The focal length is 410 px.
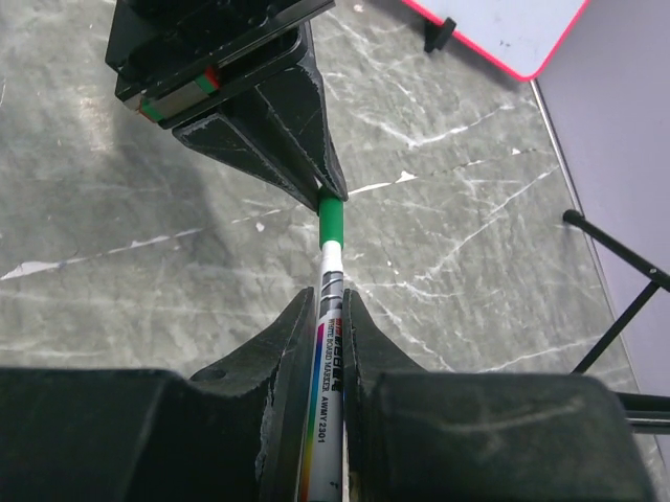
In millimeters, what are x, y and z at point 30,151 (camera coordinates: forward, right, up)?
(237, -182, 57)

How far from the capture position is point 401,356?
0.091m

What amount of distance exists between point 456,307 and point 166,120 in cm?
32.5

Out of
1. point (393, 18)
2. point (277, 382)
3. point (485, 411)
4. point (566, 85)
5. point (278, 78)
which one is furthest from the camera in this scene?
point (566, 85)

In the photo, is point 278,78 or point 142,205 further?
point 142,205

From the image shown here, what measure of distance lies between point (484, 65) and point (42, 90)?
0.463 metres

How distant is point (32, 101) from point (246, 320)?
18.6 centimetres

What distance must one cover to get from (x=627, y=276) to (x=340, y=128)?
47.4cm

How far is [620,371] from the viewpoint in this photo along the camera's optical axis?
54.0cm

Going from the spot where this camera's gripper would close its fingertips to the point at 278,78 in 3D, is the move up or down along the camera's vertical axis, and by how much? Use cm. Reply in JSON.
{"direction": "up", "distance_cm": 7.5}

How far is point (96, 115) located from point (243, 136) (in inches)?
6.58

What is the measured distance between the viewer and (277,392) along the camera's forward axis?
2.89 inches

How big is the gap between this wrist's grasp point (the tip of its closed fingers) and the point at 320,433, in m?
0.055

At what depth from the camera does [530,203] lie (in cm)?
50.3

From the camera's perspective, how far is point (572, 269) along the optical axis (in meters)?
0.525

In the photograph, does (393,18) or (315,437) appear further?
(393,18)

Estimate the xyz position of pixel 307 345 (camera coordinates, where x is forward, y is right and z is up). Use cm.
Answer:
(11.8, -1.0, -2.8)

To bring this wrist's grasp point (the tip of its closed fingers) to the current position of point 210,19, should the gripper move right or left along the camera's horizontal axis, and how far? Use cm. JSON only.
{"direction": "left", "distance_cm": 3.6}

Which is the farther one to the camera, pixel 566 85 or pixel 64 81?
pixel 566 85

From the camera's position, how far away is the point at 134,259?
10.03 inches

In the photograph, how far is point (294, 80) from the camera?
136 millimetres

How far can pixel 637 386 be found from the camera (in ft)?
1.827

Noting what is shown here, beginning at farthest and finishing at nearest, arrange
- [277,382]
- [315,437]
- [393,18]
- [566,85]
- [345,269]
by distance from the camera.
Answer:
[566,85]
[393,18]
[345,269]
[315,437]
[277,382]

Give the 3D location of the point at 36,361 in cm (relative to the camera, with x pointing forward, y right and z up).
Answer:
(21.9, -16.5, -6.1)

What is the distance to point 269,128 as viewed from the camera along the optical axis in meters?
0.162

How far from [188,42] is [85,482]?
0.437ft

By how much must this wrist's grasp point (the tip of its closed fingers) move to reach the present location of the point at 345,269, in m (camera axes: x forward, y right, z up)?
(0.189, 0.008, 0.002)
